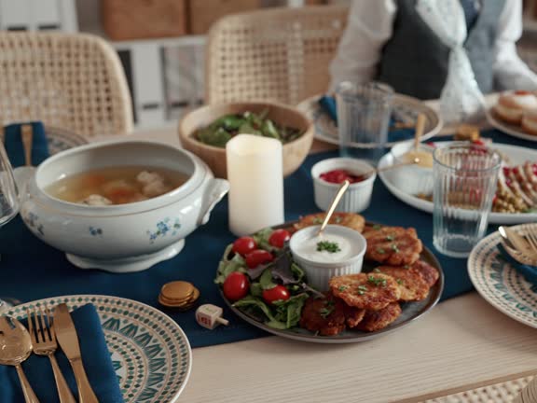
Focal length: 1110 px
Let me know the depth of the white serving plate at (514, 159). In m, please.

1.82 metres

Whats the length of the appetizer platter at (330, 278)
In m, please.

0.28 metres

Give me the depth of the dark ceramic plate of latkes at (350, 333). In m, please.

1.31 metres

